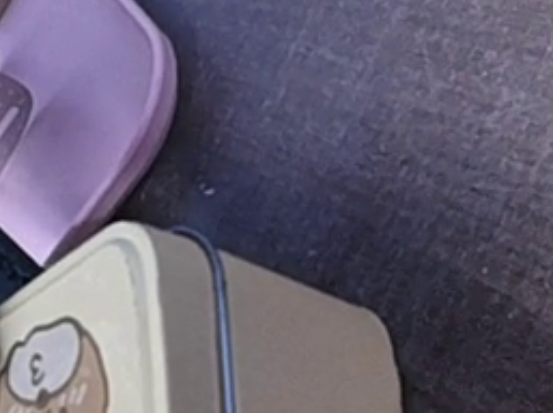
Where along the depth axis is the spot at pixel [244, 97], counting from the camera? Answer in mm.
201
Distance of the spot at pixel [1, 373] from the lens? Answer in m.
0.127
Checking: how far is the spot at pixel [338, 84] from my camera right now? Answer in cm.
17.9
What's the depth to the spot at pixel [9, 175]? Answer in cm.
27.5
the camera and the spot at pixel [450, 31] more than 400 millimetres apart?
no
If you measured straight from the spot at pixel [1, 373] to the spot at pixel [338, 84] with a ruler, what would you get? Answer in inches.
4.1
